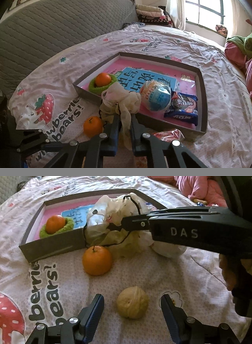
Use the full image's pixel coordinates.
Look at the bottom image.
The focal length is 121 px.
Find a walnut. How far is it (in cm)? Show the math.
Location: (132, 302)
Edges: (116, 299), (148, 305)
Size in the image = sqrt((148 - 116)^2 + (305 - 299)^2) = 33 px
True size ≈ 3.3 cm
Distance = focal length * true size / size in the image = 121 * 3.3 / 33 = 12.1 cm
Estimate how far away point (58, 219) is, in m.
0.177
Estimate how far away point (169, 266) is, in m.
0.171
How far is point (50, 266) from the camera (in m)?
0.150
